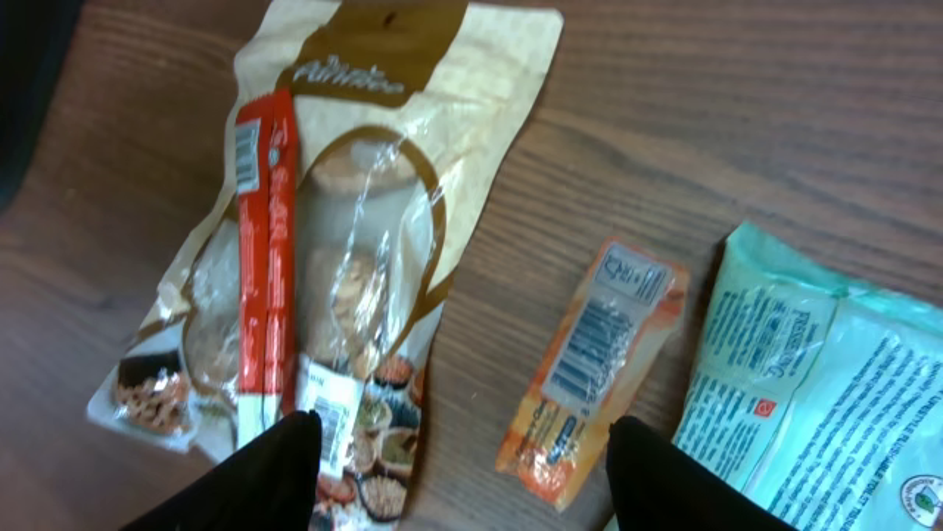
1. Which half of a mirrored copy of this photo contains the snack pouch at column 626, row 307, left or right?
left
2. From the camera's viewpoint, would 'go left of the barcode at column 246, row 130' be a good hint for finding the snack pouch?
no
3. In a left-to-right mirrored copy of this picture, which half holds the barcode: left or right?
right
4. Reading the image from its top edge downward, does the barcode come before the snack pouch?
yes
5. If the image were displayed upside down on a monitor, which of the snack pouch or the barcode would a viewer see further down the screen?
the barcode
